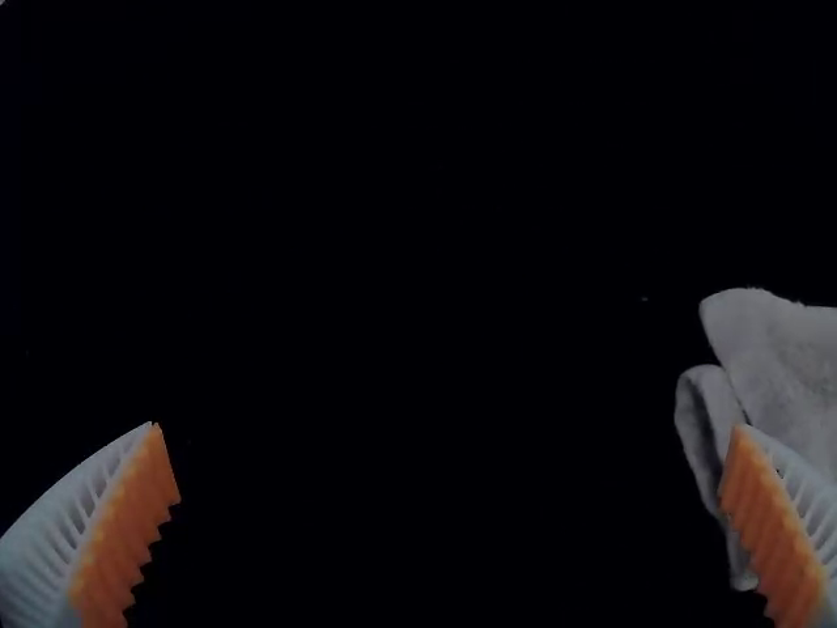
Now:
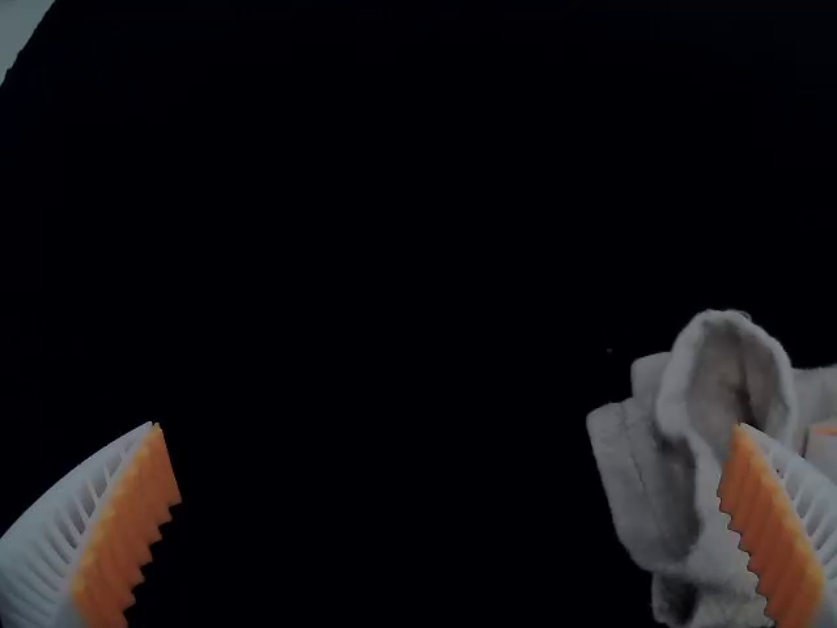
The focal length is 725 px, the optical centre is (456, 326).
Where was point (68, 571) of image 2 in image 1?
on the gripper
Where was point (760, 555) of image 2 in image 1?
on the gripper
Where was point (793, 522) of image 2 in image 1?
on the gripper
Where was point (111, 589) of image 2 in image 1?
on the gripper
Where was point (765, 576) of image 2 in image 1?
on the gripper
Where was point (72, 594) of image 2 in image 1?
on the gripper
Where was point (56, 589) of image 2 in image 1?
on the gripper
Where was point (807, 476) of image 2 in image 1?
on the gripper
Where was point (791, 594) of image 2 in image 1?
on the gripper
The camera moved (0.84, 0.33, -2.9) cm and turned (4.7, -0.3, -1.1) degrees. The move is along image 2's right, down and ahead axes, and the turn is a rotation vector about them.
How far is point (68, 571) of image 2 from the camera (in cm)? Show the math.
In image 1: it moves with the camera, so can't triangulate
Depth ~ 8.0 cm
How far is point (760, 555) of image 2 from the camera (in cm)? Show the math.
In image 1: it moves with the camera, so can't triangulate
Depth ~ 10.5 cm
